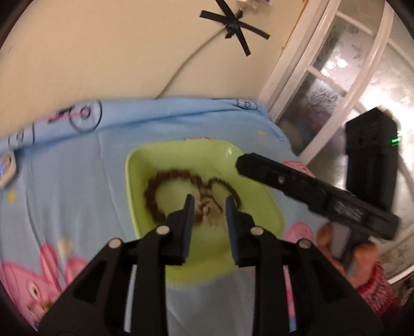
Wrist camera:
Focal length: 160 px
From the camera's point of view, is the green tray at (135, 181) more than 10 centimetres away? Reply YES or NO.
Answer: YES
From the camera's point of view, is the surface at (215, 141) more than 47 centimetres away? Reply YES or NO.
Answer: NO
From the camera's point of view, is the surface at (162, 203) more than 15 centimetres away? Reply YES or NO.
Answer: YES
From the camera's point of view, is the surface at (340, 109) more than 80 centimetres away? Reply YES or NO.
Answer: NO
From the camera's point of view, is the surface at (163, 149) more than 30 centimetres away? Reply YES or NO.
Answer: NO
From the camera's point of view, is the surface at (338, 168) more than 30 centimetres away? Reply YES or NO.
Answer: YES
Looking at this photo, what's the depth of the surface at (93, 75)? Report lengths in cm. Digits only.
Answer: 19.5
